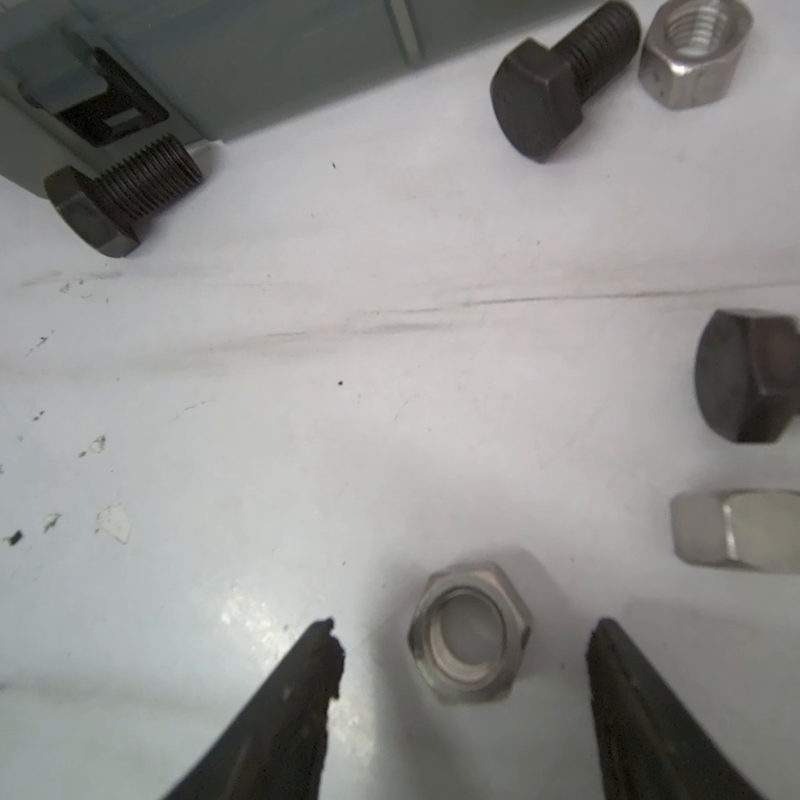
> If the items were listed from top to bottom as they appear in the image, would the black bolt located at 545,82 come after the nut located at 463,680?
no
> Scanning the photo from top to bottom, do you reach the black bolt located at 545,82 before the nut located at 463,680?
yes
